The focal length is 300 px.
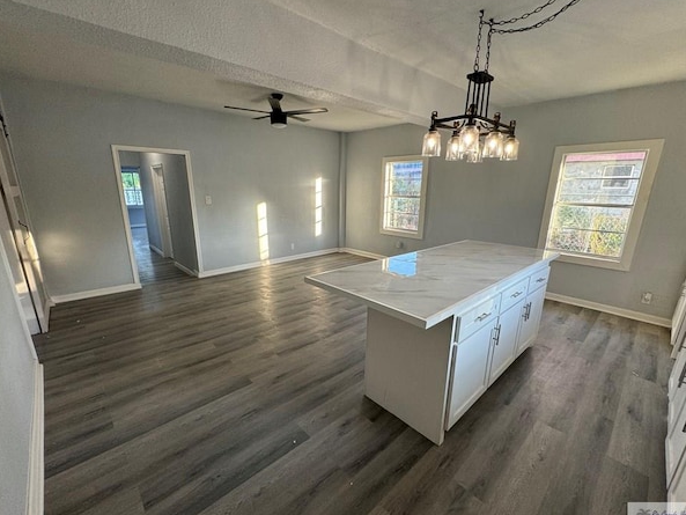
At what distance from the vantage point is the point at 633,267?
3.53m

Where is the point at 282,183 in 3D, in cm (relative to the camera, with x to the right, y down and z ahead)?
(-118, -143, 588)

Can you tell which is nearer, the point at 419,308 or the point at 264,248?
the point at 419,308

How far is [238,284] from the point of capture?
475cm

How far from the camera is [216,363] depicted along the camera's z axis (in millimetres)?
2584

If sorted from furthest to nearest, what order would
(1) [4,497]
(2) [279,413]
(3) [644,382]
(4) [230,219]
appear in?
(4) [230,219], (3) [644,382], (2) [279,413], (1) [4,497]

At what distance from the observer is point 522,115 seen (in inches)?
162

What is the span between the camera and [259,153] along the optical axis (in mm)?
5433

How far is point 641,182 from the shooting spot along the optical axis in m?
3.37

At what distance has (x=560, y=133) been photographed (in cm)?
383

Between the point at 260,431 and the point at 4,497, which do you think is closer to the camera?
the point at 4,497

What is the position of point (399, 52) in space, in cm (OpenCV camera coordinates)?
(47, -171, 256)

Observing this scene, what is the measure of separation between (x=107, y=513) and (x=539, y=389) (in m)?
2.80

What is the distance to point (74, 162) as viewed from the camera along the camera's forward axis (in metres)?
3.79

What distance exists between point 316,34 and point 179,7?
0.89m

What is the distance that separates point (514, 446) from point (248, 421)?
5.49 ft

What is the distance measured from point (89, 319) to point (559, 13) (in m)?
5.07

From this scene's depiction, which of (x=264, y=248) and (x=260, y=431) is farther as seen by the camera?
(x=264, y=248)

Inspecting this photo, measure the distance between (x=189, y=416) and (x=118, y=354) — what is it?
1249 mm

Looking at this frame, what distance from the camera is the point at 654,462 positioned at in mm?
1672

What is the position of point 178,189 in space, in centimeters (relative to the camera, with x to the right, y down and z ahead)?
(-280, -115, 513)

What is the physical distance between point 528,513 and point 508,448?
0.38 m

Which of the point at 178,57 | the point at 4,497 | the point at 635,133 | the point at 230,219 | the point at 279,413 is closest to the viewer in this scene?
the point at 4,497
